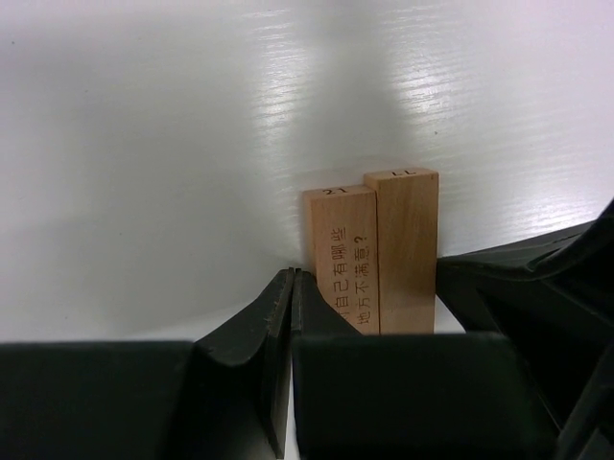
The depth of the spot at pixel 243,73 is 12.5 centimeters.
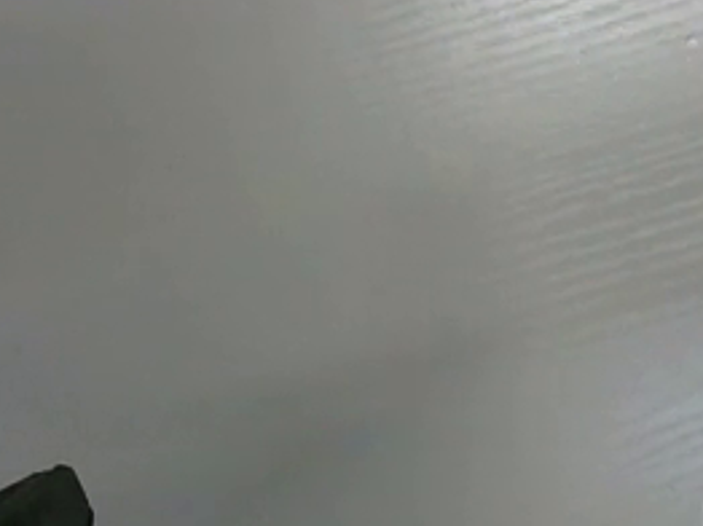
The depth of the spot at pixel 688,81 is 22.9 centimeters.
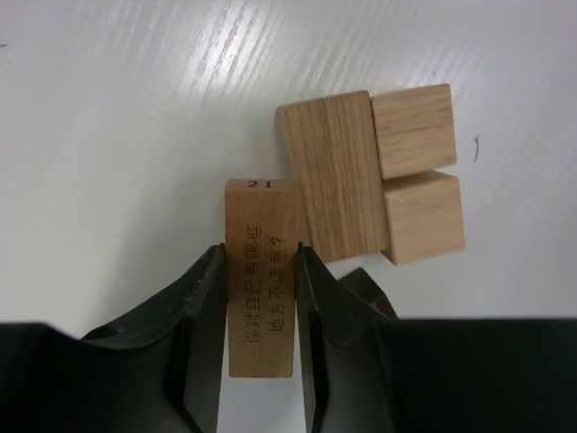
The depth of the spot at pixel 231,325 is 14.3 centimeters.
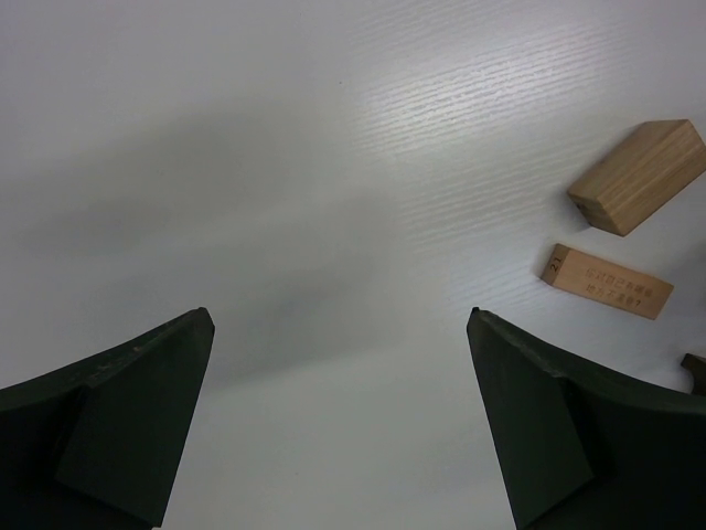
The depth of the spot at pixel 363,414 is 28.2 centimeters.
